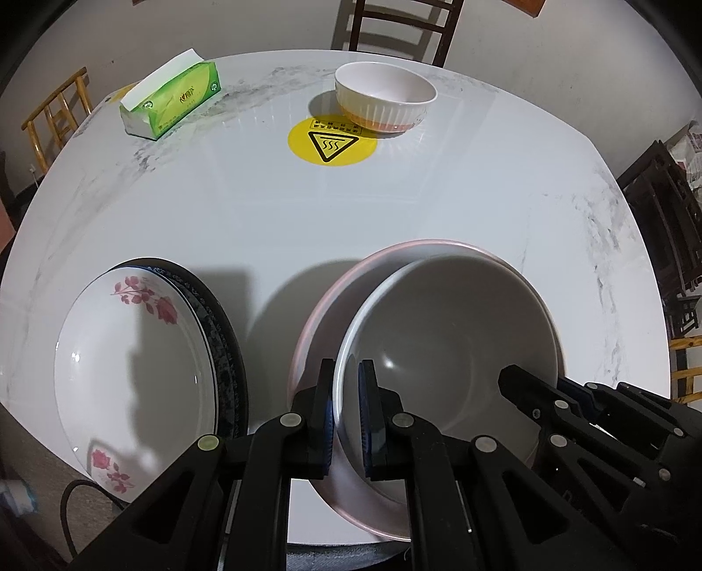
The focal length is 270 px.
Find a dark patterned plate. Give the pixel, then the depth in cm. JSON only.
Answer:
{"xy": [228, 346], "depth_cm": 15.2}

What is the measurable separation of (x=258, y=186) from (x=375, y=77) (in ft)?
0.68

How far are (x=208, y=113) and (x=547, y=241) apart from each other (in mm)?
465

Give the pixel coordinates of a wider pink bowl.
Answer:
[324,302]

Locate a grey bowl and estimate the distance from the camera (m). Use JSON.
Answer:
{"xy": [447, 333], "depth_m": 0.153}

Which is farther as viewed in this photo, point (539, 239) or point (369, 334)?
point (539, 239)

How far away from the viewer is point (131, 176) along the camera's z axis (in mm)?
224

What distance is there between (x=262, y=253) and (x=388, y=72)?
0.28 metres

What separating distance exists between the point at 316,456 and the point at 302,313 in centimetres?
13.5

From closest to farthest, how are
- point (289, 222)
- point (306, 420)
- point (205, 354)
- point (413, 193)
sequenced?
point (306, 420)
point (205, 354)
point (289, 222)
point (413, 193)

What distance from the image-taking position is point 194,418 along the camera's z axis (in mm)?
154

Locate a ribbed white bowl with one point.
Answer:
[386, 99]

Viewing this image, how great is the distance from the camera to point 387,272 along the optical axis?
0.406ft

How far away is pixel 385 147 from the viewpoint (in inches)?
10.36

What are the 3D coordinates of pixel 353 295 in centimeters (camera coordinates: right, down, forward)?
(0.2, -0.1, 12.1)

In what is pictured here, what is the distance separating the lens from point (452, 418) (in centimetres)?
15.3

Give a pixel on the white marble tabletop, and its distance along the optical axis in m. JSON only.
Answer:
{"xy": [438, 197], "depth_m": 0.246}

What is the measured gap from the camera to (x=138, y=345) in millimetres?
162

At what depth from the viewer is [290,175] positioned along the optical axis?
23.7 cm

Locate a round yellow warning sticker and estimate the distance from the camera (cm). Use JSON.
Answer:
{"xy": [329, 146], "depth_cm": 25.5}

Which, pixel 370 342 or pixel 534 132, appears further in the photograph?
pixel 534 132

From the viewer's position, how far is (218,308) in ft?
0.53

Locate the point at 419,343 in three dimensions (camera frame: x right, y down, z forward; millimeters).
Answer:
(42, 27, 157)
